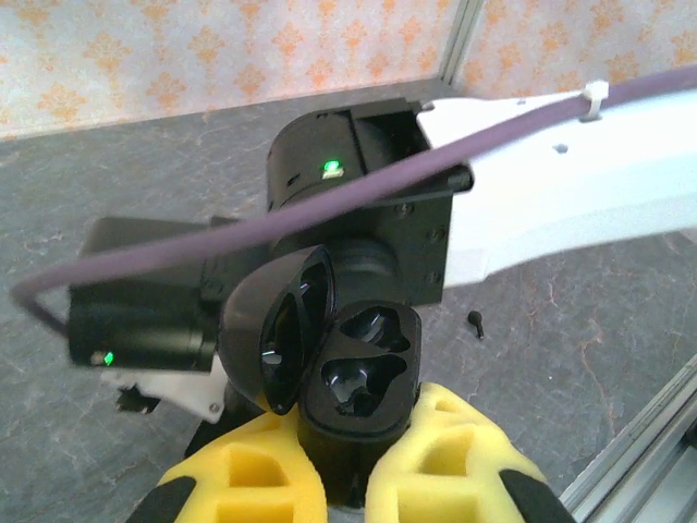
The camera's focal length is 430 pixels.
Along the camera's viewing axis, the black charging case @ x=354, y=376 is 86 millimetres out.
The distance from the camera to point x=631, y=388 is 452 millimetres.
The loose black earbud @ x=476, y=323 is at a depth of 475 millimetres.
From the lens, point x=443, y=114 is about 166 millimetres away.
Seen from the camera, point x=52, y=381 lies at a depth of 358 millimetres.
The real-world distance between the loose black earbud @ x=476, y=323 and the black charging case @ x=354, y=376 is approximately 418 millimetres.
